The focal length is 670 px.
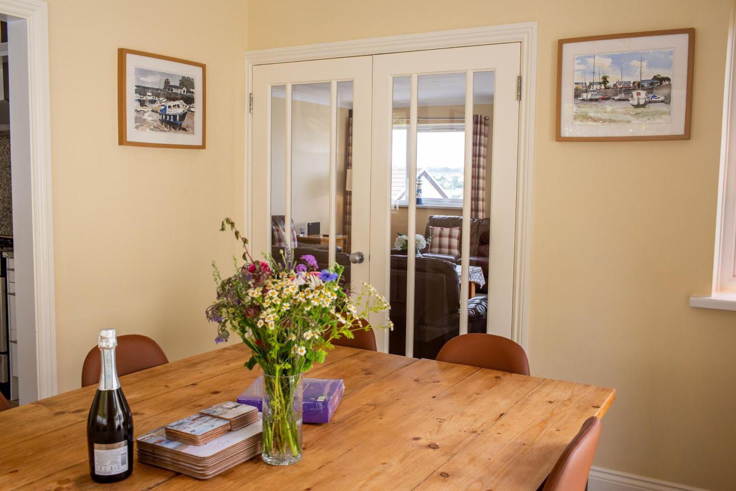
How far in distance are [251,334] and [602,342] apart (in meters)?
1.99

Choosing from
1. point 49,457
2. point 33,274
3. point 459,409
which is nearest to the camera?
point 49,457

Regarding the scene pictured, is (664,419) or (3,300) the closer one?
(664,419)

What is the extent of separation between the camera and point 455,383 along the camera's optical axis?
2240 mm

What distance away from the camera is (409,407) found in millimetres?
1982

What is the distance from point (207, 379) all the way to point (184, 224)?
1.58 metres

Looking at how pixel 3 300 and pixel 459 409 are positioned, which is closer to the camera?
pixel 459 409

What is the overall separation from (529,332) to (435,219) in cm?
73

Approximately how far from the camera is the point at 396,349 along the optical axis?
11.8ft

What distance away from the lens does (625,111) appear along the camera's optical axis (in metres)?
2.91

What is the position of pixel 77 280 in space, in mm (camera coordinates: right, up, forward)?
(-1328, -160, 3053)

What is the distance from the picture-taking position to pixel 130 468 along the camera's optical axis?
1.48m

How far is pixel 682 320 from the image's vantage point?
2.87m

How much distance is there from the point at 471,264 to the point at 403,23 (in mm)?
1285

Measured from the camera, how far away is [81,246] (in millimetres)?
3057

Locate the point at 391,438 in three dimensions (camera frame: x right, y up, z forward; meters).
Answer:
(0.06, -0.50, 1.74)

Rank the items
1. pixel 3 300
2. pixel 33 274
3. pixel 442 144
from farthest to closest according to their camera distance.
pixel 3 300, pixel 442 144, pixel 33 274

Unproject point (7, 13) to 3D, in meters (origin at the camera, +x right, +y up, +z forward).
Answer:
(-1.45, 0.93, 2.69)

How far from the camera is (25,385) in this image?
295 cm

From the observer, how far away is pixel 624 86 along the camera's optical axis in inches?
115

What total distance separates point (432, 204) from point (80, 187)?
168cm

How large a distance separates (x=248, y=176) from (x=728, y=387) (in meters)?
2.71

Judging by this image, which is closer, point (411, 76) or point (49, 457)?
point (49, 457)
